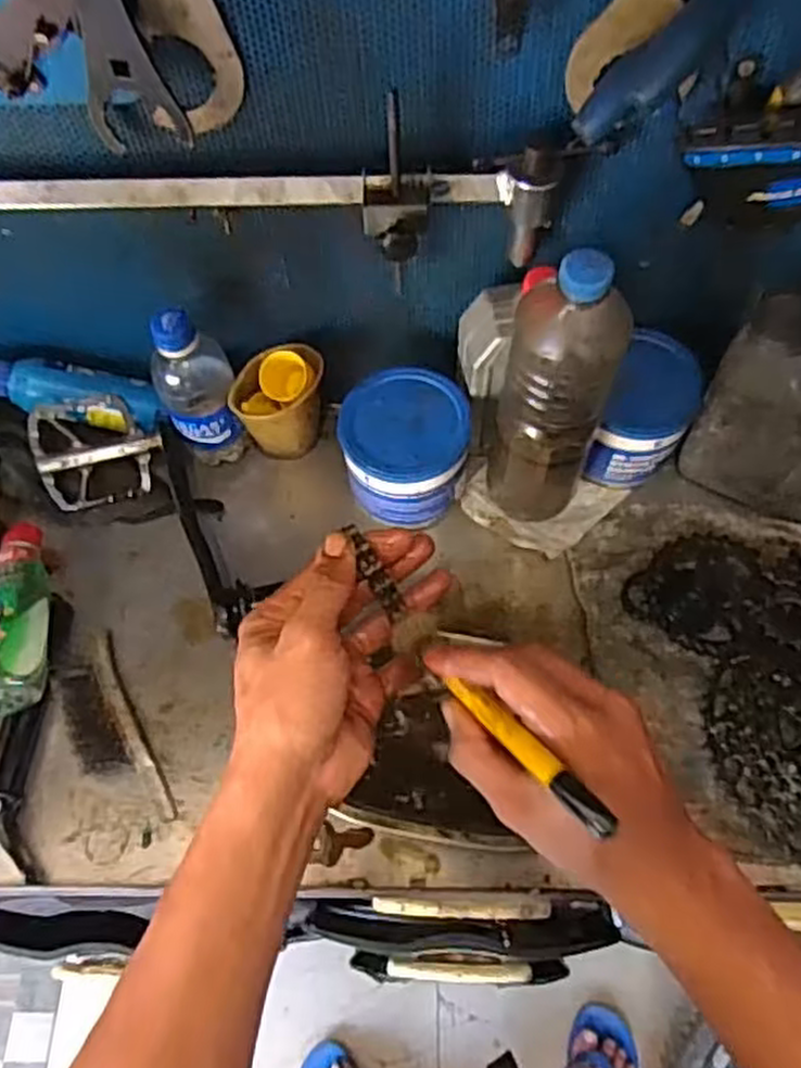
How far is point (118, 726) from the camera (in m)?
0.621
